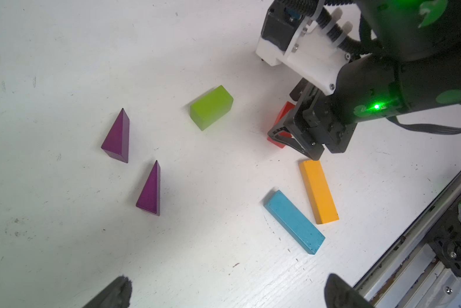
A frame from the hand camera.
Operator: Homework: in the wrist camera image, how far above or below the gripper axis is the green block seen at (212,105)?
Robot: Just 4.1 cm up.
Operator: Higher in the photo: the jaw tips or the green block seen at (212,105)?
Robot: The green block seen at (212,105) is higher in the photo.
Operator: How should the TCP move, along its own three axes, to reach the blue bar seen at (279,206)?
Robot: The gripper should go 7.2 cm to the right, 7.5 cm down and 16.5 cm forward.
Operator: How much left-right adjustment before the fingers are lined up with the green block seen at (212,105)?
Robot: From here, 2.2 cm to the left.
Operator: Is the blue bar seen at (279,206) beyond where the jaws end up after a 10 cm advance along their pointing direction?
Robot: Yep.
